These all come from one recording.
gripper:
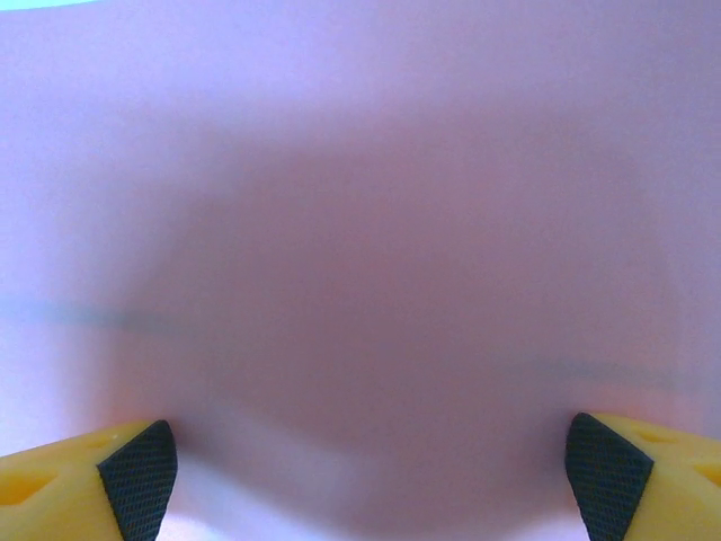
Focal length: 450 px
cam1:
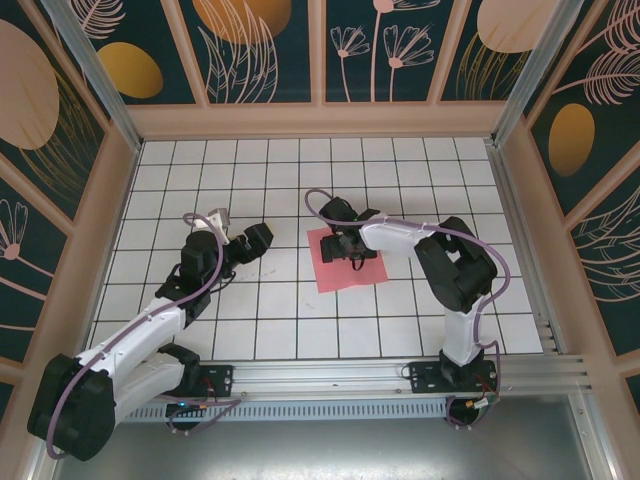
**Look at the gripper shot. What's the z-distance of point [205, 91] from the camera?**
3.2 in

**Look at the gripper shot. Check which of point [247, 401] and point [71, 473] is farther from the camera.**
Point [247, 401]

